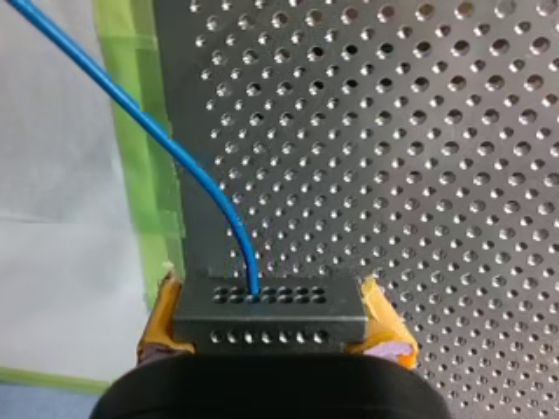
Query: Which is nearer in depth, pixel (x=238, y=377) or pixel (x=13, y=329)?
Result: pixel (x=238, y=377)
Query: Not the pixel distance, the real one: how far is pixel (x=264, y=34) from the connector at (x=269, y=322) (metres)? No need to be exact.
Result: 0.24 m
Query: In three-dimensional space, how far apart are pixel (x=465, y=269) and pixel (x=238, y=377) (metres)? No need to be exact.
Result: 0.32 m
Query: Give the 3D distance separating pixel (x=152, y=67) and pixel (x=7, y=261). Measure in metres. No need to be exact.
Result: 0.27 m
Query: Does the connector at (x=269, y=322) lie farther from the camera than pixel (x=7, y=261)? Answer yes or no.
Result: no
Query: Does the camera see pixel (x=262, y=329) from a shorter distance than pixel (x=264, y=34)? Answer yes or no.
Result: yes
